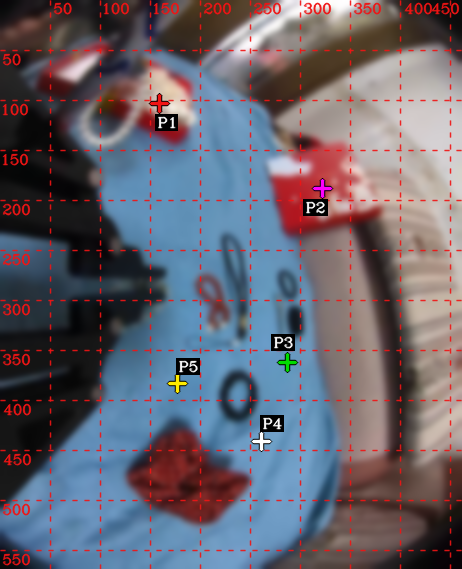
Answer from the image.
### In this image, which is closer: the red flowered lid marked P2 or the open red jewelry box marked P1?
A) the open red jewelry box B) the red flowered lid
A

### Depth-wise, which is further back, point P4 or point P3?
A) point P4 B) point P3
B

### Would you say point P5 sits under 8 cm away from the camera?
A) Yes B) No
B

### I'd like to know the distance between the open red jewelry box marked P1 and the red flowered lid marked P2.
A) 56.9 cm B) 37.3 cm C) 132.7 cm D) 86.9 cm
B

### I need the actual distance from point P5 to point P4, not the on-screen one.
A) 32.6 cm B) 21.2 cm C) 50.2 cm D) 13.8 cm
D

